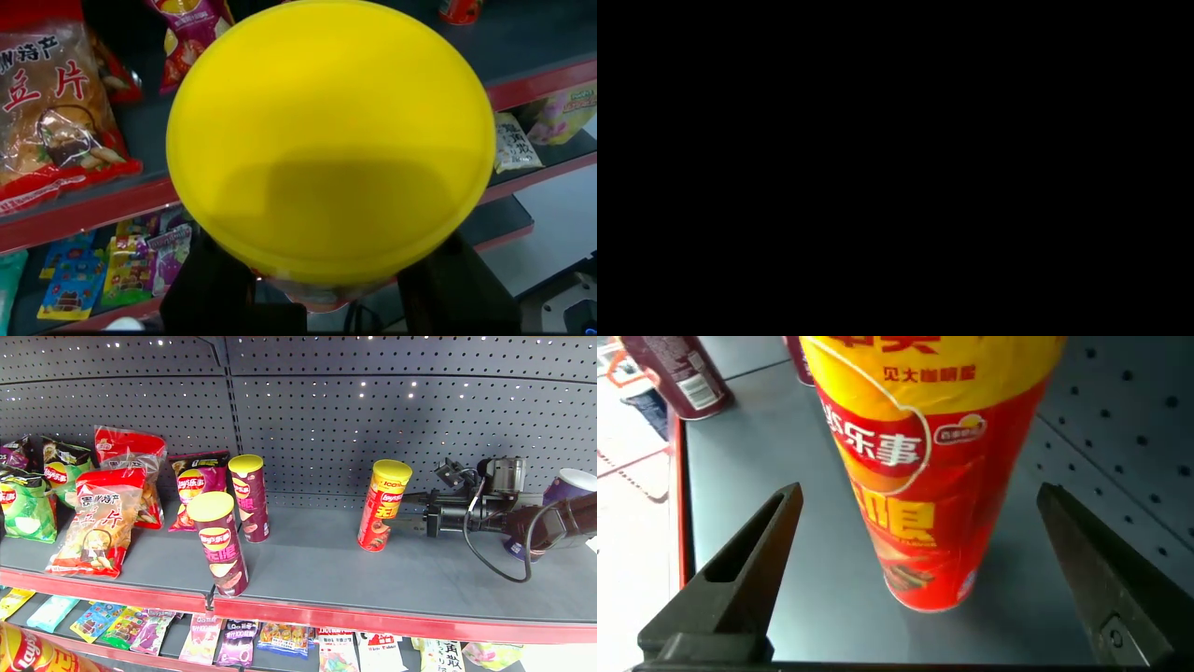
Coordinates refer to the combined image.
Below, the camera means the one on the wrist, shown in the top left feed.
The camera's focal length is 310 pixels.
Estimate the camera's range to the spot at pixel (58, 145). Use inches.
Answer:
About 13.6 inches from the camera.
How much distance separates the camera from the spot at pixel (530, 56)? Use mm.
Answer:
The depth is 457 millimetres.
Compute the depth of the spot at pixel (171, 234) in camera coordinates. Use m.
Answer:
That's 0.738 metres.
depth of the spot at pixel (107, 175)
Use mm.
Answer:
362 millimetres or so.
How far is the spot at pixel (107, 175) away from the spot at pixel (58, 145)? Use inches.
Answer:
Roughly 2.4 inches in a straight line.
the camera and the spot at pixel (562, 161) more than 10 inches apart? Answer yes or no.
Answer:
Yes.
